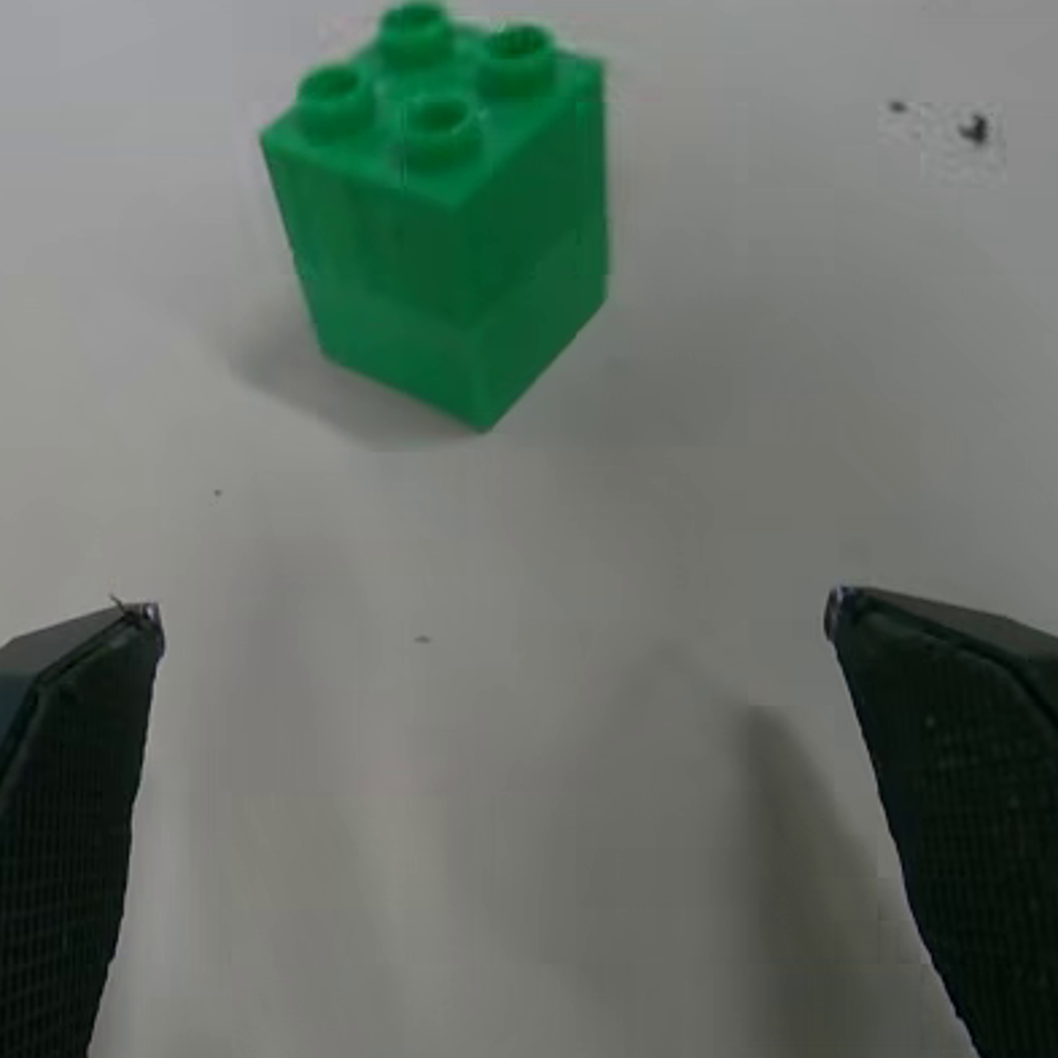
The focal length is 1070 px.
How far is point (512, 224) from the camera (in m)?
0.13
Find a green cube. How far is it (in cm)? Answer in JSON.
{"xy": [437, 160], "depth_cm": 12.0}
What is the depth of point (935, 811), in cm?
8.2
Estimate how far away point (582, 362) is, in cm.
15.9
